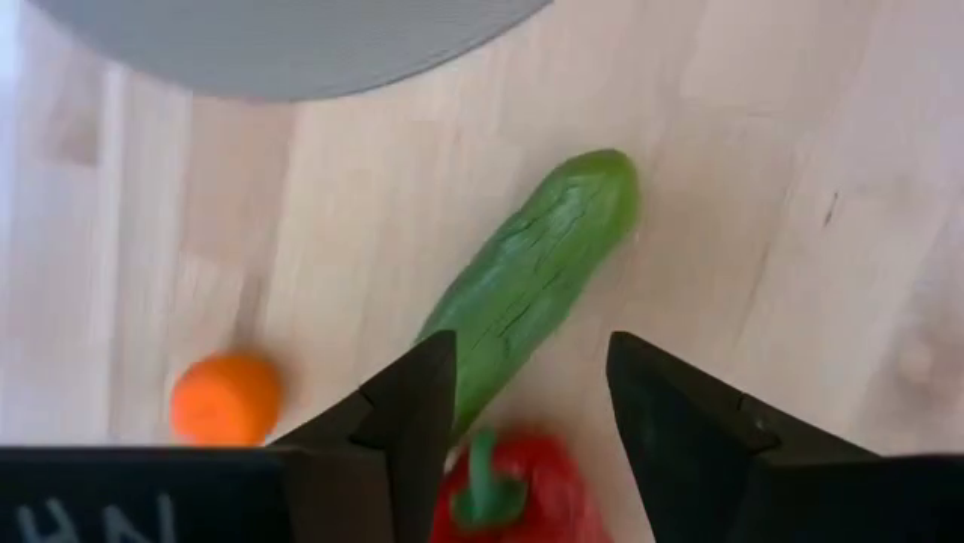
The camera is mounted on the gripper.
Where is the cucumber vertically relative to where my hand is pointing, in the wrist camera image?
0.1 inches up
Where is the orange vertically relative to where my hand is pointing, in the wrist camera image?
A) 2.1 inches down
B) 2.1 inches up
A) 2.1 inches down
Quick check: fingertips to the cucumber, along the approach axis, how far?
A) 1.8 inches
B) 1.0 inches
A) 1.8 inches
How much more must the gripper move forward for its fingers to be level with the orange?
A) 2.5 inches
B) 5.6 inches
A) 2.5 inches
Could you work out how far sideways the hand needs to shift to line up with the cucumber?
0.2 inches to the right
